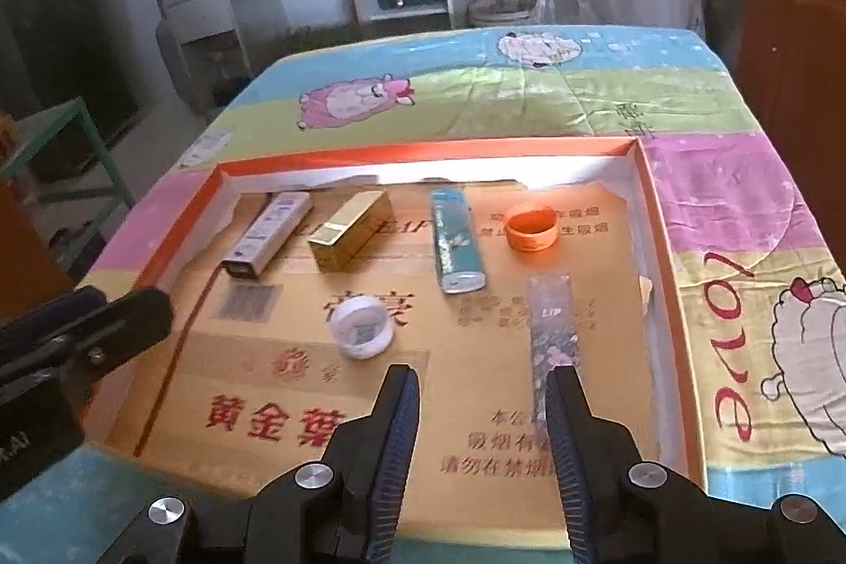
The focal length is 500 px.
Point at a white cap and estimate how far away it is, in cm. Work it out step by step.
Position in the image: (361, 326)
Edge pixels: (334, 340), (389, 313)
Apparent span = √((389 − 334)² + (340 − 313)²) = 61 px
True span ≈ 3.0 cm
Depth = focal length × true span / apparent span = 500 × 3.0 / 61 = 24.6 cm
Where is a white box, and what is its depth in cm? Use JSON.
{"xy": [266, 232], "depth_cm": 29.3}
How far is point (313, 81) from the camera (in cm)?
51.8
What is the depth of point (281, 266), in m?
0.286
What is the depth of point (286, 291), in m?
0.270
